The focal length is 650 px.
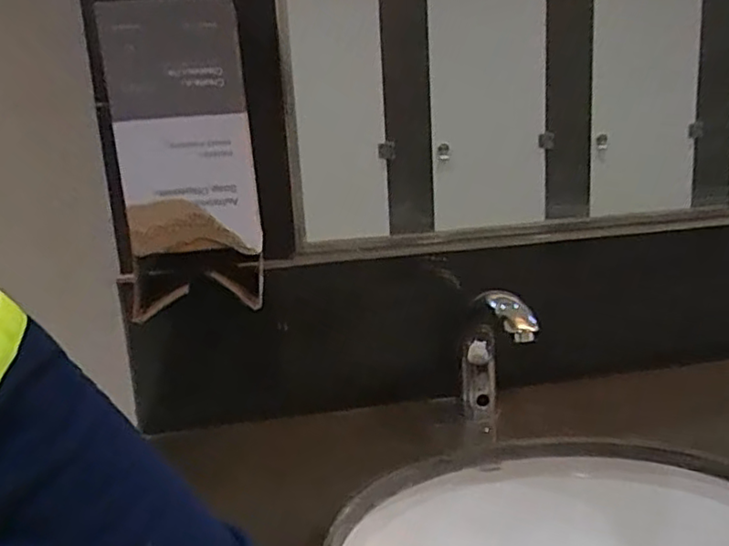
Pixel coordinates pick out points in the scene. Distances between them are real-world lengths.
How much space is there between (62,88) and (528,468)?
674 mm

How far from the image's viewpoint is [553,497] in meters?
0.756

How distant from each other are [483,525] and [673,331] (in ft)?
1.855

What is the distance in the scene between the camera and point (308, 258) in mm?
791

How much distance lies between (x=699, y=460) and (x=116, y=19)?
72.2 cm

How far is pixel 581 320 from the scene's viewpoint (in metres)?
1.102

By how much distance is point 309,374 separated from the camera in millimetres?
794

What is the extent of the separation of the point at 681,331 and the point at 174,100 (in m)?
0.927

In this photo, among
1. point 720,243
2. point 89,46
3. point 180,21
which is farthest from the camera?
point 720,243

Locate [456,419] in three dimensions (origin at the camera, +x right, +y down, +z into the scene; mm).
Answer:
(113, 180, 793)

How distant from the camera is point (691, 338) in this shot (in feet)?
3.628

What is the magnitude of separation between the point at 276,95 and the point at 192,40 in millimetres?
122

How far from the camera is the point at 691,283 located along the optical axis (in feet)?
3.299

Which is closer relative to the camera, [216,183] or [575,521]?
[216,183]

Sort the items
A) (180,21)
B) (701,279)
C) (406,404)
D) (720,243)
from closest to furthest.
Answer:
1. (180,21)
2. (406,404)
3. (720,243)
4. (701,279)

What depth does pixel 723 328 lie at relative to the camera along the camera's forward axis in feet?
3.565

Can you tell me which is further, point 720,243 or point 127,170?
point 720,243

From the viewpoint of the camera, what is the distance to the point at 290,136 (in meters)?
0.742

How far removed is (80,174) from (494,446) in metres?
0.553

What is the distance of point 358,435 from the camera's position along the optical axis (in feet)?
2.506

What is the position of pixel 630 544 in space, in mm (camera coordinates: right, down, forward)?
(297, 303, 721)

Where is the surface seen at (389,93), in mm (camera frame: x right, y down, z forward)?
(111, -797, 2860)

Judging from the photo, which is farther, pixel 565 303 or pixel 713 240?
pixel 565 303
